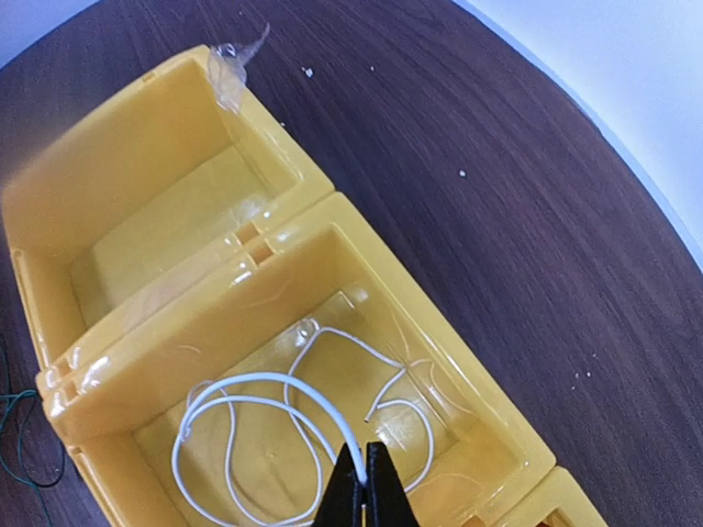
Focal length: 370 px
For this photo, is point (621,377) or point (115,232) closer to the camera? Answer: Point (621,377)
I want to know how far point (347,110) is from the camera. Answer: 242 millimeters
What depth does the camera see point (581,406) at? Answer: 172 millimeters
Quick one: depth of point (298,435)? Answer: 168 millimeters
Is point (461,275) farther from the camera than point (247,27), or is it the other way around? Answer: Point (247,27)
